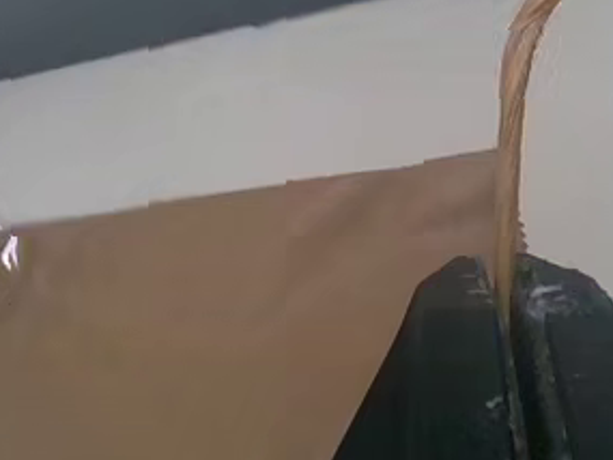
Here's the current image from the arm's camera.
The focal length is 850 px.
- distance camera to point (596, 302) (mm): 76
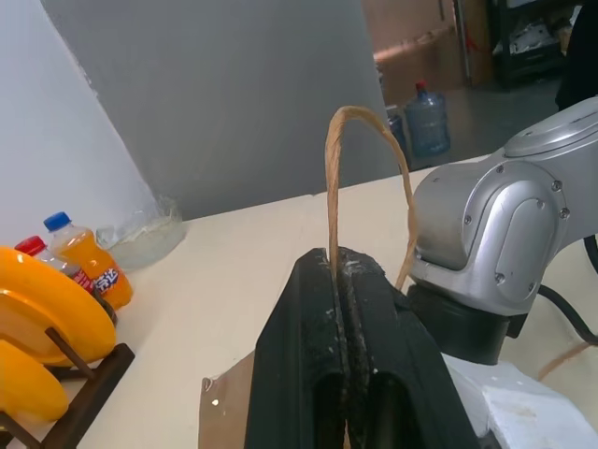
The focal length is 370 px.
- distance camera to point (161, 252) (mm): 654
